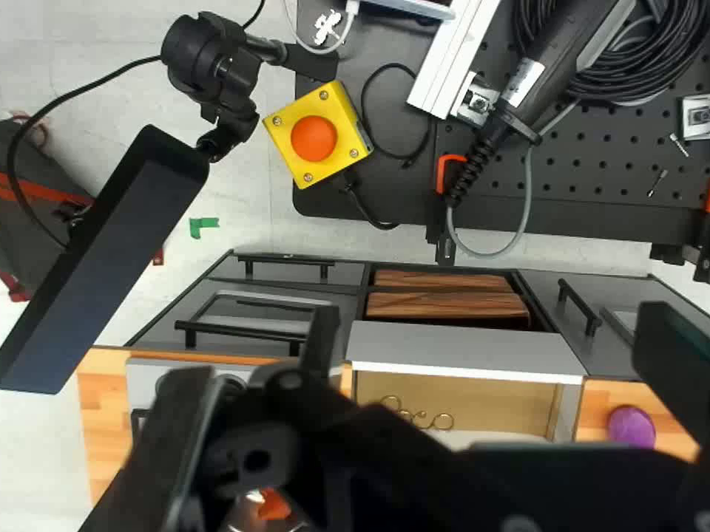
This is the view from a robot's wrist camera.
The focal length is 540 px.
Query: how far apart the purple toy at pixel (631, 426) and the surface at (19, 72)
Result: Estimated: 4.7ft.
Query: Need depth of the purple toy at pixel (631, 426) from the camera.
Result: 2.4ft.
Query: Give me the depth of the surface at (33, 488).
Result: It's 5.5ft away.
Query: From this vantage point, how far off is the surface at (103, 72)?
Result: 4.2ft.
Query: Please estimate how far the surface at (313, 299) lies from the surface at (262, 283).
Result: That's roughly 0.5ft.
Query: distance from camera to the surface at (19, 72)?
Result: Approximately 4.2ft.
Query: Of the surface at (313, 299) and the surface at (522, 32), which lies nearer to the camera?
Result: The surface at (522, 32) sits closer.
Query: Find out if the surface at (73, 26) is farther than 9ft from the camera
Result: nope
